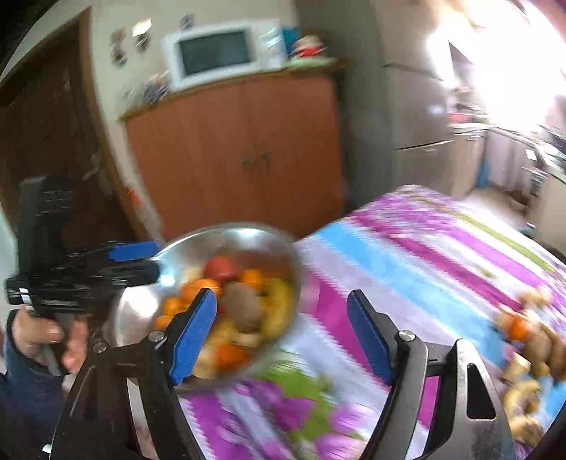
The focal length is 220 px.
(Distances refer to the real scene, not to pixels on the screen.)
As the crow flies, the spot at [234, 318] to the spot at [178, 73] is 29.6 inches.
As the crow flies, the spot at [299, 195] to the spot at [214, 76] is 23.7 inches.
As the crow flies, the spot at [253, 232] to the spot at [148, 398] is 12.2 inches.
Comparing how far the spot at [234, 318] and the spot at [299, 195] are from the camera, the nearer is the spot at [234, 318].
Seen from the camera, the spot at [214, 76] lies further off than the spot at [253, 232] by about 8.9 inches.
